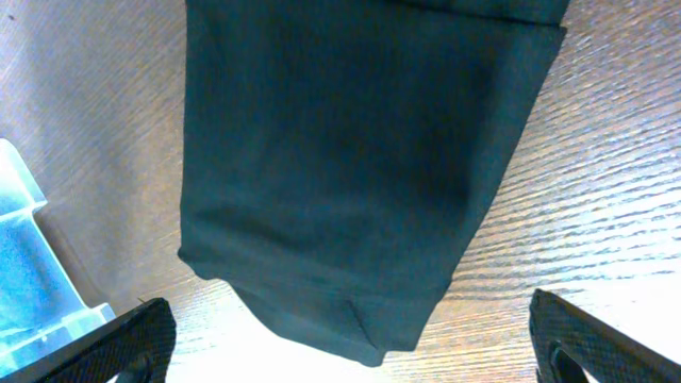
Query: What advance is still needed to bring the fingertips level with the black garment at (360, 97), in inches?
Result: 3.3 inches
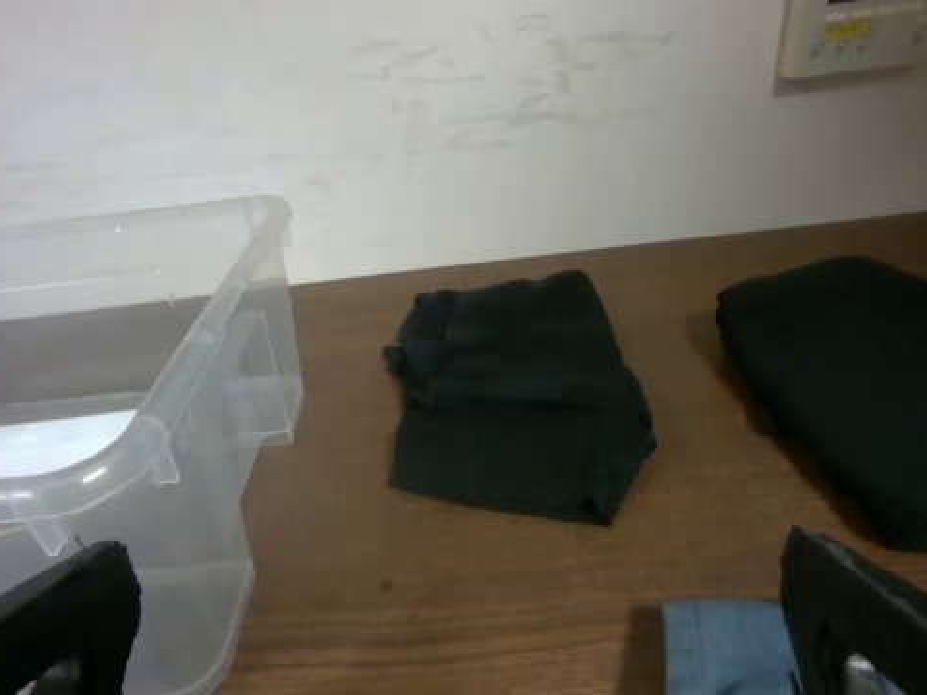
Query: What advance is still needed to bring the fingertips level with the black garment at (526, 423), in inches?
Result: 9.2 inches
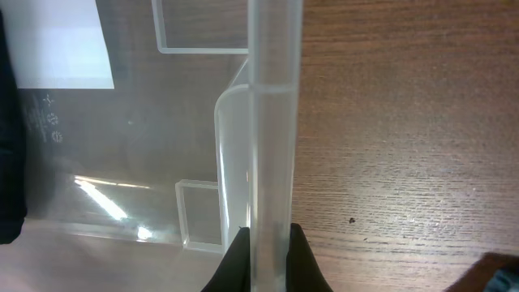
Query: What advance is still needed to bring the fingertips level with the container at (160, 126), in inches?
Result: 4.9 inches
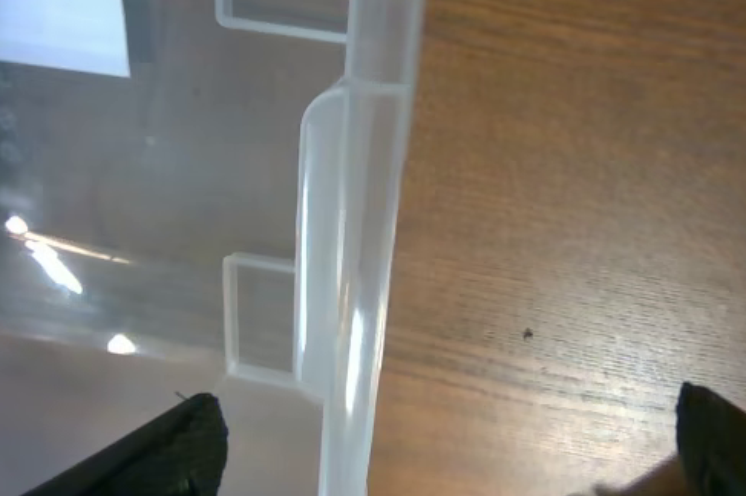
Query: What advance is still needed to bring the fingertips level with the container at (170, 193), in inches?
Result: 5.9 inches
